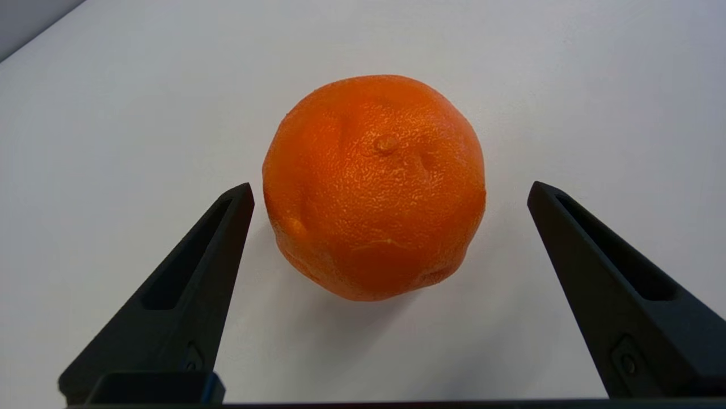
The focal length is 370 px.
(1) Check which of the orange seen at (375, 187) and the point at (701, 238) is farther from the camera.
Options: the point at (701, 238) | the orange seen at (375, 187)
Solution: the point at (701, 238)
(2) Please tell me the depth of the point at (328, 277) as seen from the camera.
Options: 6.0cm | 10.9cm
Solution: 10.9cm
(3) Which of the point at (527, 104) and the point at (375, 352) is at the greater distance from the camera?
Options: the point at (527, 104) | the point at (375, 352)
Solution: the point at (527, 104)
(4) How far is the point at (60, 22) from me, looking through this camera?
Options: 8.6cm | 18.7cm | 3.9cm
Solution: 18.7cm
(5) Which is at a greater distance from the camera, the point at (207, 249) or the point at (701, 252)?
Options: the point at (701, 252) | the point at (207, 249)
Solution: the point at (701, 252)
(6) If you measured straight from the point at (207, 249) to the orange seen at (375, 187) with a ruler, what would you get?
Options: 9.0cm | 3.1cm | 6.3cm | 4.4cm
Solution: 4.4cm
